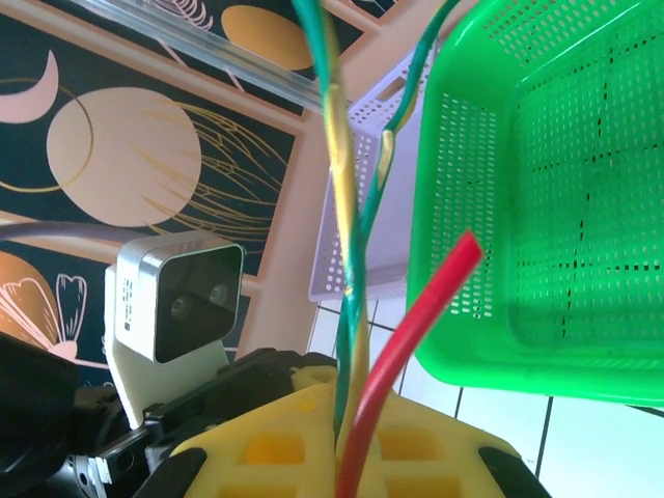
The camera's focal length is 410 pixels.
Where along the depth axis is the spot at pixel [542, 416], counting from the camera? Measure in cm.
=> 34.4
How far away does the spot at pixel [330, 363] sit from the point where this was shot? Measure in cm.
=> 19.4
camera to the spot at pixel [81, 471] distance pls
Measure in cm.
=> 18.1
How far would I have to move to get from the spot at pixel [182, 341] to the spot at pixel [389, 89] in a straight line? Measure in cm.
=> 56.6
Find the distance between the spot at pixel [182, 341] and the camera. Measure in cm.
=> 16.0
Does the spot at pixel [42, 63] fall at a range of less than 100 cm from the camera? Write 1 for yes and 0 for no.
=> 1
